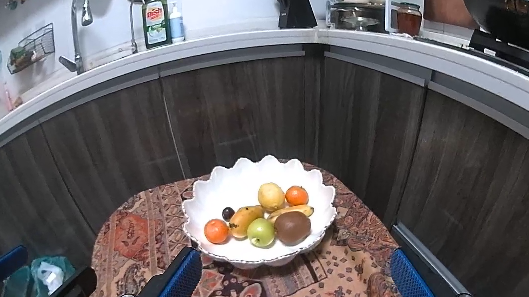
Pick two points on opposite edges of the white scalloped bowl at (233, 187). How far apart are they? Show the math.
Actual size ≈ 27.2 cm
Edge pixels: (187, 218), (333, 205)
Size in the image = √((333 - 187)² + (218 - 205)²) = 147 px
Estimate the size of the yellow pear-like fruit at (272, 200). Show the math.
Actual size ≈ 5.6 cm
Edge pixels: (265, 183), (276, 210)
Size in the image = √((276 - 265)² + (210 - 183)²) = 29 px
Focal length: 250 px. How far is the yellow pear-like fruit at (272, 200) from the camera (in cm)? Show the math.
Distance from the camera = focal length × actual size / size in the image = 250 × 5.6 / 29 = 48.3 cm
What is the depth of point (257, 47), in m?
0.576
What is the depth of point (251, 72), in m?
0.608
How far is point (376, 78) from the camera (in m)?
0.469
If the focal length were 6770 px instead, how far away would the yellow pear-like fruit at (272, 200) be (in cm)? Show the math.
Distance from the camera = focal length × actual size / size in the image = 6770 × 5.6 / 29 = 1307.3 cm
